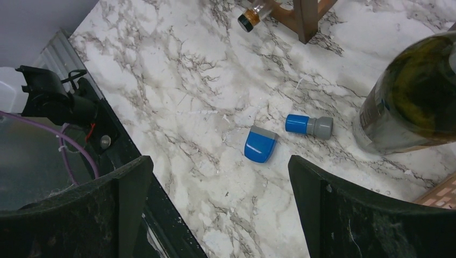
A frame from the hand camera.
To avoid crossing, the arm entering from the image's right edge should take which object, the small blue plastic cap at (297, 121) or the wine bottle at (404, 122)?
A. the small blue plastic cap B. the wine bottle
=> B
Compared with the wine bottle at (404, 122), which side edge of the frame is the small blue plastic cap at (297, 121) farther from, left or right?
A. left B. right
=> B
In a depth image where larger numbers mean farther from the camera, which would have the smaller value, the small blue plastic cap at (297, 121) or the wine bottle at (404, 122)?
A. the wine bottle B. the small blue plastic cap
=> A
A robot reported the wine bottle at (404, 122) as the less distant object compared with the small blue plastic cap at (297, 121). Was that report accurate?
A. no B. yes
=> B
